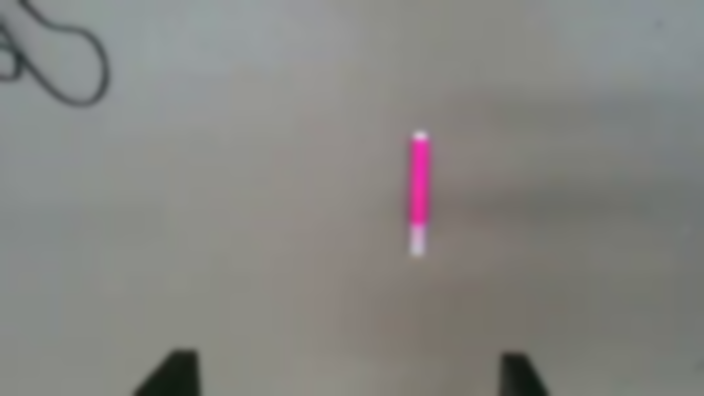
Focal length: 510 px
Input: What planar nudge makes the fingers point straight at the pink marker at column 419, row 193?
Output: right by 43 millimeters; up by 3 millimeters
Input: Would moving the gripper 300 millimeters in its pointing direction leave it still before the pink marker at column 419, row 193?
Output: yes
